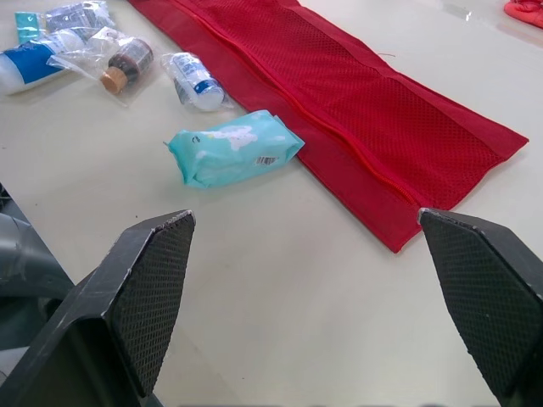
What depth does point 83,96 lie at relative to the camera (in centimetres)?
31.6

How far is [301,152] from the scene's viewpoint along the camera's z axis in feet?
0.918

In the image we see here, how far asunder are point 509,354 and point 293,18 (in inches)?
17.10

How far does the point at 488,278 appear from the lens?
70 millimetres

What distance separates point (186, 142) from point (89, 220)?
0.291ft

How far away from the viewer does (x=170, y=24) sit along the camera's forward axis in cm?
39.0

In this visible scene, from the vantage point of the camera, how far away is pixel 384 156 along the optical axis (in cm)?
28.3

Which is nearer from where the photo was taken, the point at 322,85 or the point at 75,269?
the point at 75,269

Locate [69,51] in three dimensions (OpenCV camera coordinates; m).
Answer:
(-0.198, -0.150, 0.324)

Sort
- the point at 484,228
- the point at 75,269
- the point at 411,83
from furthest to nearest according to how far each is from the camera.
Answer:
1. the point at 411,83
2. the point at 75,269
3. the point at 484,228

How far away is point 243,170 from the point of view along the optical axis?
0.246 meters

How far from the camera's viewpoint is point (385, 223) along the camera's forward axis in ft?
0.801

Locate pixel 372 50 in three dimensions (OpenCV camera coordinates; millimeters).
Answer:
(123, -182, 391)

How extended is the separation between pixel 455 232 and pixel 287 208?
0.171m

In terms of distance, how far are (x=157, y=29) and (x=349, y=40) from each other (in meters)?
0.234

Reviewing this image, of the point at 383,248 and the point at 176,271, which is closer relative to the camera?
the point at 176,271

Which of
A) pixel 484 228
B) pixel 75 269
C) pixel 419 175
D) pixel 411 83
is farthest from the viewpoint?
pixel 411 83

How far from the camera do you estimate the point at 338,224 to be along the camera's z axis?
0.807ft

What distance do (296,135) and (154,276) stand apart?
0.782ft

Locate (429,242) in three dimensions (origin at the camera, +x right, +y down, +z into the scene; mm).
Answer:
(48, 12, 97)

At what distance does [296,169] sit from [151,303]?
217 mm

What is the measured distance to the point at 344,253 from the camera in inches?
9.04

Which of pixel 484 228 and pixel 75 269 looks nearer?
pixel 484 228
